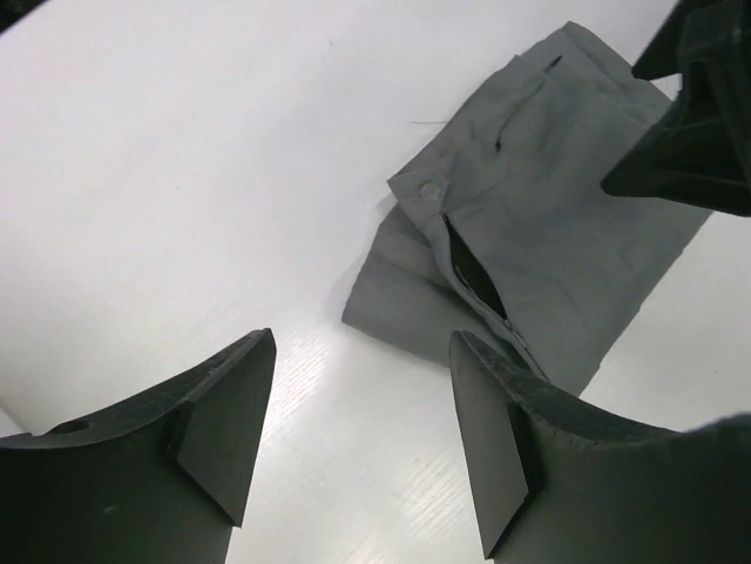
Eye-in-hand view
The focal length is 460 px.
Operator: The cloth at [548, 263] — how far ahead of the fingertips along the approach axis?
Robot: Around 15.5 cm.
Operator: how far left-right is the cloth relative to the hand
Robot: Right 14.0 cm.
